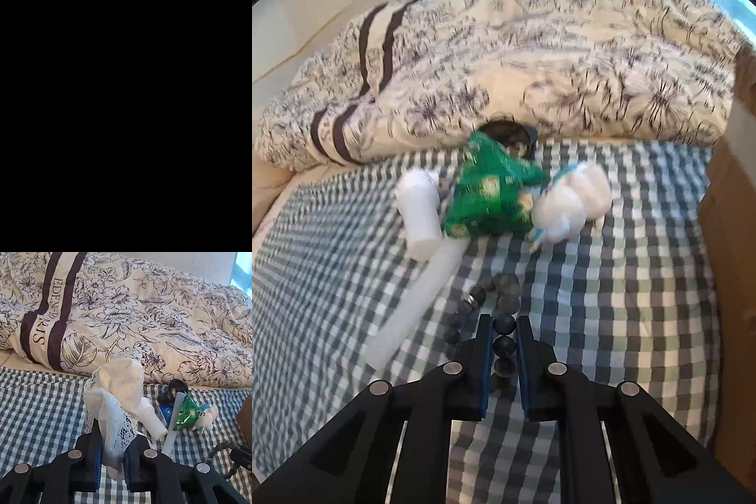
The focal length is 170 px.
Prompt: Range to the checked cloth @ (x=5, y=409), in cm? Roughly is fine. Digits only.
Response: 31

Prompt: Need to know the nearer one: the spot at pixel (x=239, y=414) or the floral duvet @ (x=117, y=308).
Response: spot at pixel (x=239, y=414)

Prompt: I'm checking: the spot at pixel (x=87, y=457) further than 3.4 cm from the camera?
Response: Yes.

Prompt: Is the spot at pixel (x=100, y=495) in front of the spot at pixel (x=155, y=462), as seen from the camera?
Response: No.

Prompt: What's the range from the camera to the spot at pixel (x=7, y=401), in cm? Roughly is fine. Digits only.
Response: 33

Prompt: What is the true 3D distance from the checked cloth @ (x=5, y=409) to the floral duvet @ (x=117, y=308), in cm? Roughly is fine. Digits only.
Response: 47

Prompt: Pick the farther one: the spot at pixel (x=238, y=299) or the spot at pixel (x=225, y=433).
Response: spot at pixel (x=238, y=299)

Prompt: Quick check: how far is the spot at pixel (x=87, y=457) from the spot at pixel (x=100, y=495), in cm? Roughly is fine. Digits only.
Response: 21

